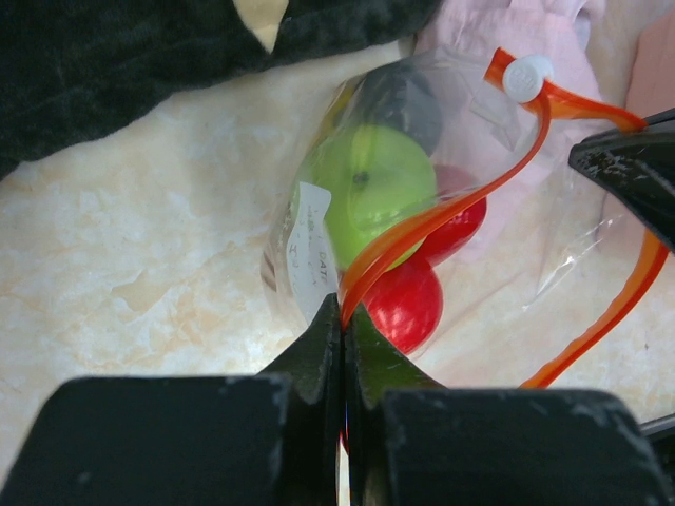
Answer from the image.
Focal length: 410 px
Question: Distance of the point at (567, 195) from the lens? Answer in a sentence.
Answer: In camera coordinates, the point at (567, 195) has a depth of 41.6 centimeters.

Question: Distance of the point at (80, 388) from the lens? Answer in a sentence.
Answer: In camera coordinates, the point at (80, 388) has a depth of 3.4 centimeters.

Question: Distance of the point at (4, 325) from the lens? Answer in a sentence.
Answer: In camera coordinates, the point at (4, 325) has a depth of 30.3 centimeters.

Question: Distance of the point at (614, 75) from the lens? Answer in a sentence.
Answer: In camera coordinates, the point at (614, 75) has a depth of 42.3 centimeters.

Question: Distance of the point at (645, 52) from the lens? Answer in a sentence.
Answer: In camera coordinates, the point at (645, 52) has a depth of 40.7 centimeters.

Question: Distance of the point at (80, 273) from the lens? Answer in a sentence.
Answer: In camera coordinates, the point at (80, 273) has a depth of 31.3 centimeters.

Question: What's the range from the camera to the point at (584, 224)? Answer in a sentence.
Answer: Judging by eye, the point at (584, 224) is 42.2 centimeters from the camera.

